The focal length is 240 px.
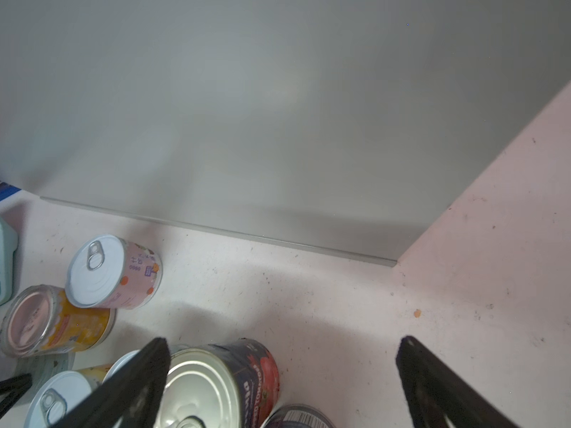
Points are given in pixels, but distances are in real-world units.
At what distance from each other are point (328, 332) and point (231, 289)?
0.118 meters

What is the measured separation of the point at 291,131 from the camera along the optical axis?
0.315ft

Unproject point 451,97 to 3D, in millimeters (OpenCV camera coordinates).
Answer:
(46, -30, 67)

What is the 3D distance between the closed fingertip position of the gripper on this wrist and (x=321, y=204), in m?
0.085

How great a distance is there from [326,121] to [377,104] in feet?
0.059

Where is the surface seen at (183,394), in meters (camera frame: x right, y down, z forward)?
(-0.067, 0.111, 0.157)

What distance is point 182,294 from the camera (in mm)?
293

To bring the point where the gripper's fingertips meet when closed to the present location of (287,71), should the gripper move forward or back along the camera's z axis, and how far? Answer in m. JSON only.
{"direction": "back", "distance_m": 0.023}

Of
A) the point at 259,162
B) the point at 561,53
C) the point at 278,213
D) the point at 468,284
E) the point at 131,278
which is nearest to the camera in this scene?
the point at 561,53

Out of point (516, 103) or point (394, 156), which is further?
point (394, 156)

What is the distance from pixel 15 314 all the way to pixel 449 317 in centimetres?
43.7

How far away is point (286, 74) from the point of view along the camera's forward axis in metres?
0.072

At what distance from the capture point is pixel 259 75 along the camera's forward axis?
75 mm

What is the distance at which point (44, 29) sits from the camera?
7.7 centimetres

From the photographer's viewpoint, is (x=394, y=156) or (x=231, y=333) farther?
(x=231, y=333)

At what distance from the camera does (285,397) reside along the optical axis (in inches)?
9.24

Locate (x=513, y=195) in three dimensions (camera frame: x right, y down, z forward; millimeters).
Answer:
(241, -18, 256)

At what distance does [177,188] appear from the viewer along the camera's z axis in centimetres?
19.3

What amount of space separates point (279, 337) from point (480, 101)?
24.9 cm

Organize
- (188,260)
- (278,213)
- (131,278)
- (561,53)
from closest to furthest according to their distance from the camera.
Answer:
(561,53)
(278,213)
(131,278)
(188,260)

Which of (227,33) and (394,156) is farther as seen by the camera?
(394,156)

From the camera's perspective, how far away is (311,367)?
0.239m

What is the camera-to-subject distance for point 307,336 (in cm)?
24.9

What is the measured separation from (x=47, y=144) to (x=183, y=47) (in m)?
0.170

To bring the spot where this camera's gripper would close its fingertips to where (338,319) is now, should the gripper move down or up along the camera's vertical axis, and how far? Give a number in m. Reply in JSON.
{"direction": "down", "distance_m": 0.052}

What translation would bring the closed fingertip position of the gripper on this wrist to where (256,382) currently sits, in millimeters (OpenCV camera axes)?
(-19, 68, 86)

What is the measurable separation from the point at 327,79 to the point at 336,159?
0.133 feet
